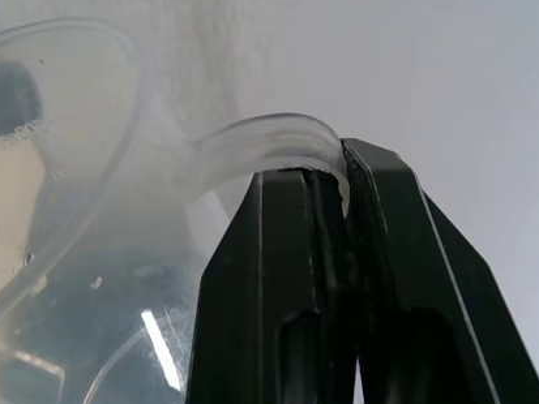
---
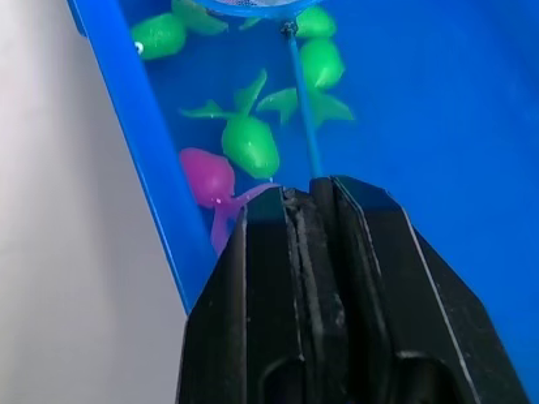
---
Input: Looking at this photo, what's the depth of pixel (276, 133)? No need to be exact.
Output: Close to 18 centimeters.
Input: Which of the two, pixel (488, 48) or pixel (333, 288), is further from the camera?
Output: My answer is pixel (488, 48).
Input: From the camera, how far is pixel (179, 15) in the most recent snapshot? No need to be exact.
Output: It's 20 centimeters away.
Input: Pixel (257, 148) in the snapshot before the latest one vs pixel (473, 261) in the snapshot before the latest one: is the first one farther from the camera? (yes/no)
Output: yes
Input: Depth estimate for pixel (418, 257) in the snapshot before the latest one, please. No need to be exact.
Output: Estimated at 6 centimeters.
